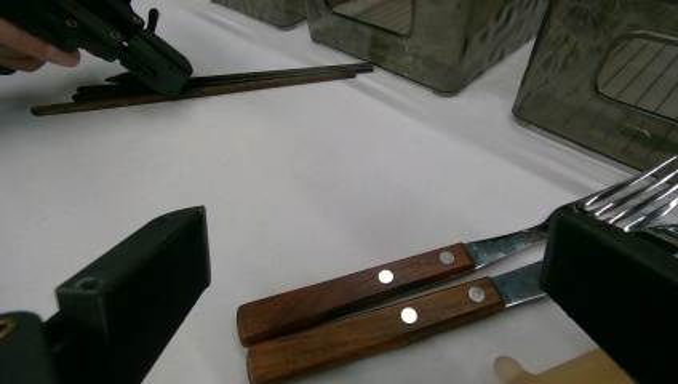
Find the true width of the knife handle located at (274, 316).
0.013 m

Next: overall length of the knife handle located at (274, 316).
0.095 m

